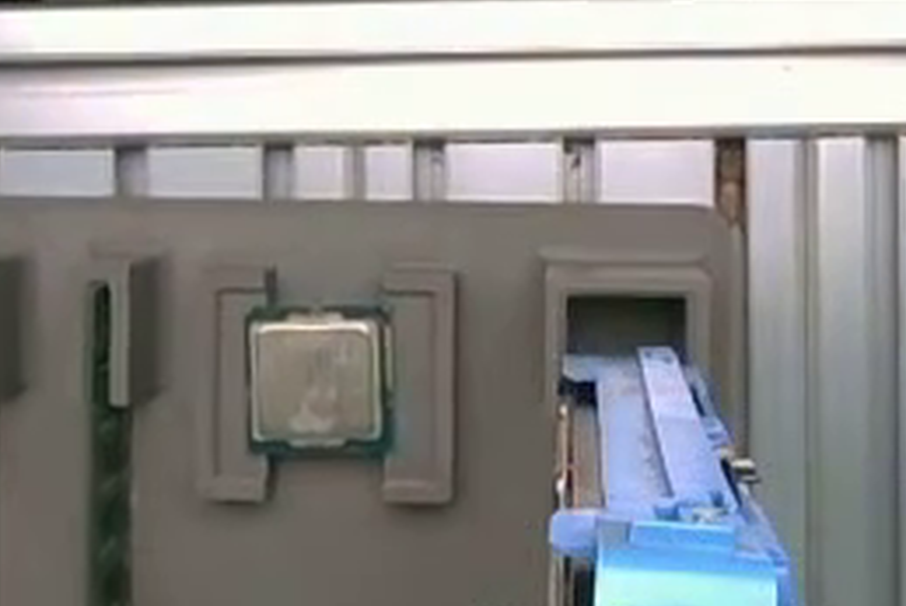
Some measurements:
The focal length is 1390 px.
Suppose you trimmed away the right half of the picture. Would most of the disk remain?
No
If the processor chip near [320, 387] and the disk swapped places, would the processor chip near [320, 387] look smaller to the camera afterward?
No
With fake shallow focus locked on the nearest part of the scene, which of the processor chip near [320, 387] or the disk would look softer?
The processor chip
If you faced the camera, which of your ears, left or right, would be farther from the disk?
Right
